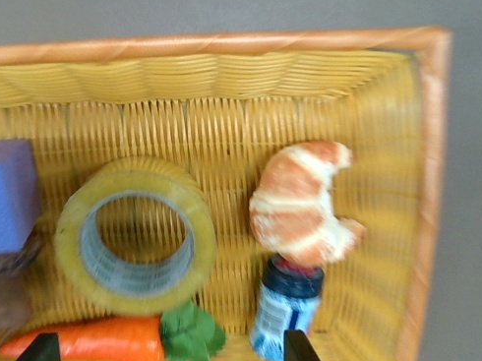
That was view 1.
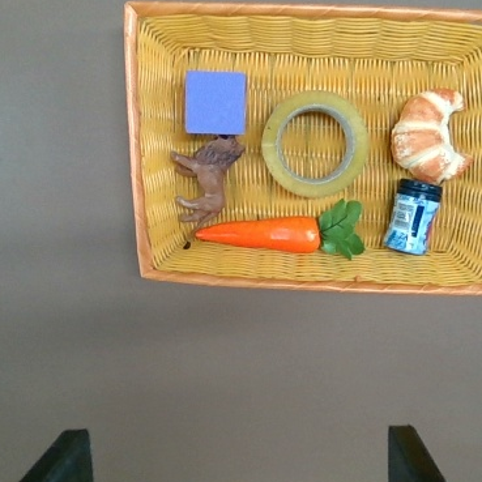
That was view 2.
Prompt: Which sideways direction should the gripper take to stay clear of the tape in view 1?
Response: Right

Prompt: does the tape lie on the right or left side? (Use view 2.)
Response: Right

